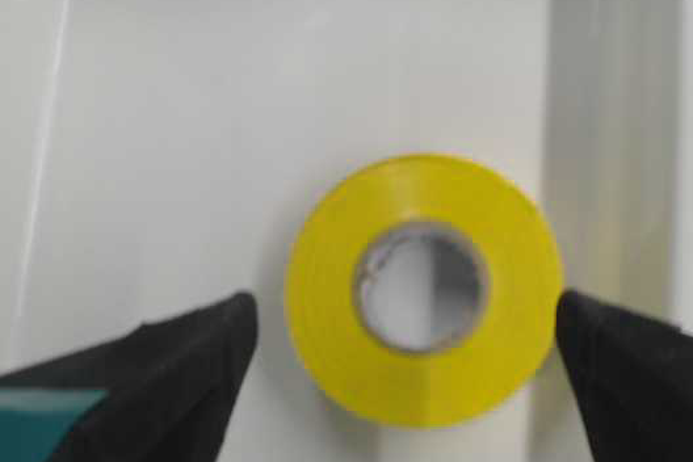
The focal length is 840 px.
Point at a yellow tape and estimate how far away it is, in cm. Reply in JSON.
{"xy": [421, 290], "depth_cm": 23.4}
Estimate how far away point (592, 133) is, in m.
0.240
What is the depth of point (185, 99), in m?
0.265
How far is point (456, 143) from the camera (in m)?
0.247
